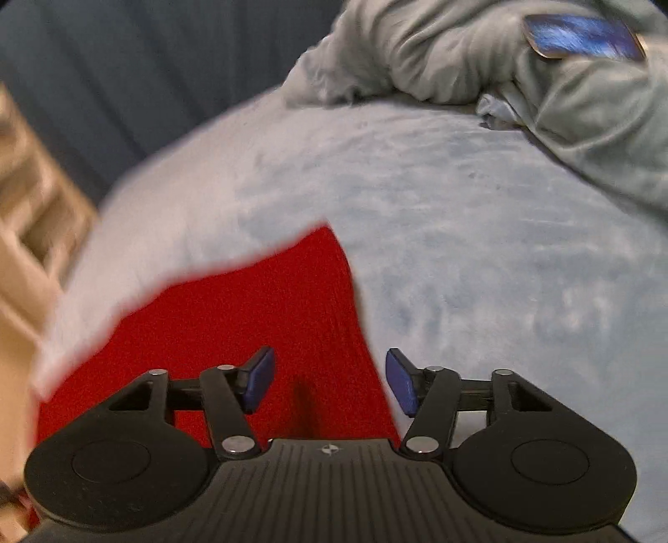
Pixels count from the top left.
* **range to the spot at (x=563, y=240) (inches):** 9
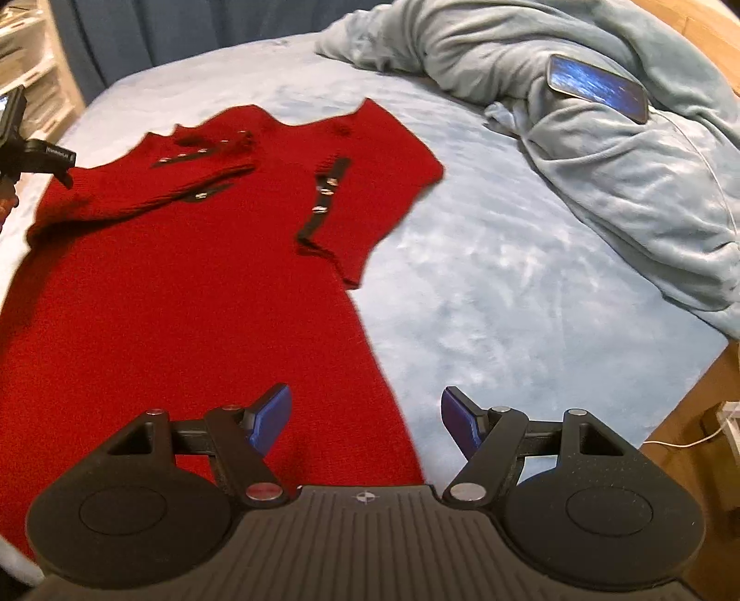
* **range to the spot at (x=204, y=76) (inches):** 30
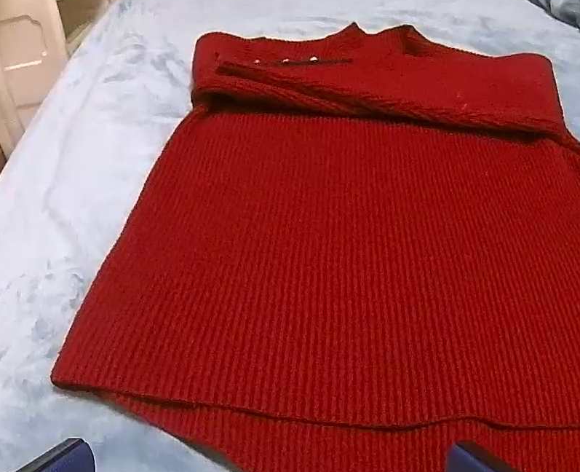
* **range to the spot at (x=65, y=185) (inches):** 21
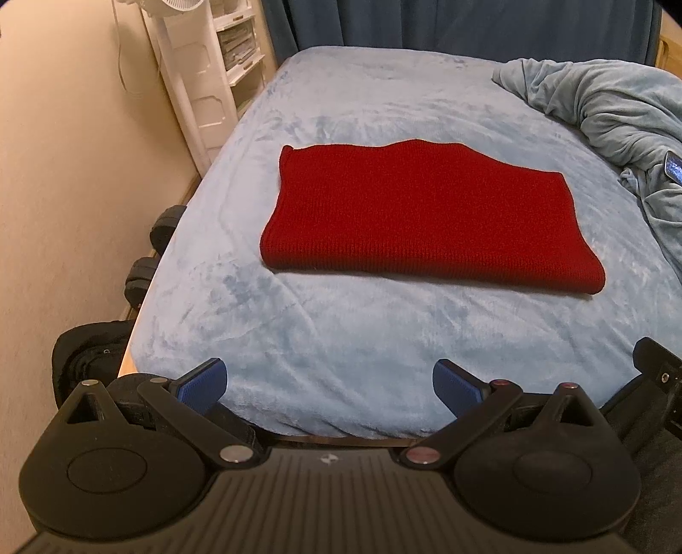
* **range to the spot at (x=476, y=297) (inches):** 15
